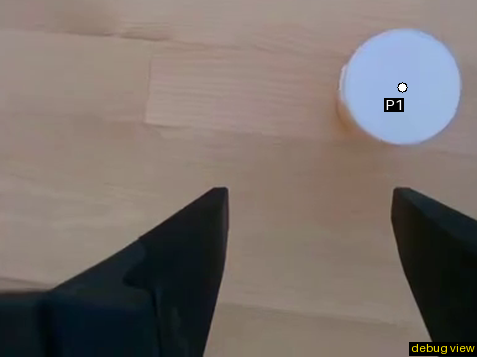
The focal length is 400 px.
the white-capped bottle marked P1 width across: 4.4 cm
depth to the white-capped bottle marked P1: 15.2 cm
